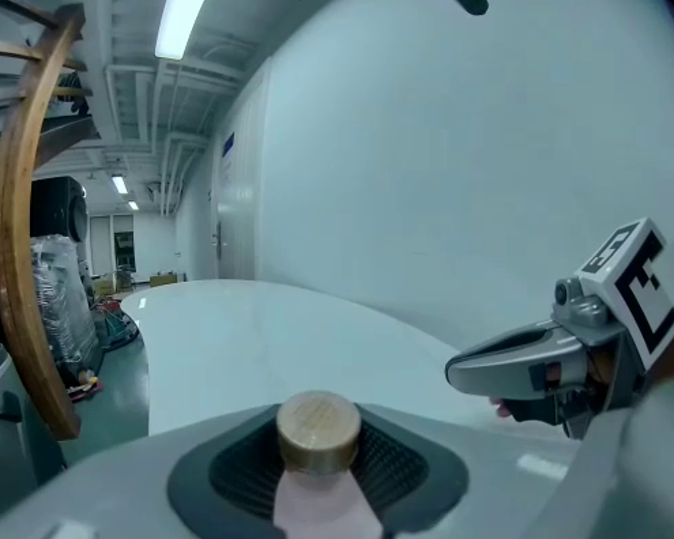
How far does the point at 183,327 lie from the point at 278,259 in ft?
1.950

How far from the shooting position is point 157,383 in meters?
0.171

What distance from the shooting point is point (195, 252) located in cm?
254.4

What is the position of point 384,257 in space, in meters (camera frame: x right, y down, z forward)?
(0.126, -0.032, 0.548)

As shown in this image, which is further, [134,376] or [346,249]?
[134,376]

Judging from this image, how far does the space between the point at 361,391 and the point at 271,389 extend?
10.9cm

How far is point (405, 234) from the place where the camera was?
1.660 ft

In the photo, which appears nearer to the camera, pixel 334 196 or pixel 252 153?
pixel 334 196

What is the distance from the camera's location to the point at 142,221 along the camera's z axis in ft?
10.383

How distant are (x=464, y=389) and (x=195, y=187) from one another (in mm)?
3254

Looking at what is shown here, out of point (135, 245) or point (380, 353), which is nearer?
point (380, 353)

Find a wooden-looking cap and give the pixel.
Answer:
(319,429)

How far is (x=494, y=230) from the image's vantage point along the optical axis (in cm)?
36.8

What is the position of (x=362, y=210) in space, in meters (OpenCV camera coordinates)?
(0.074, -0.169, 0.592)

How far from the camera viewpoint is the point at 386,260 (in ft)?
1.786

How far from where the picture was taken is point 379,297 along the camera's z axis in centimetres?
55.8

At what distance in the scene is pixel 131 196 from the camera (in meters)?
2.878

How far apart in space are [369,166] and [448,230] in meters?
0.284
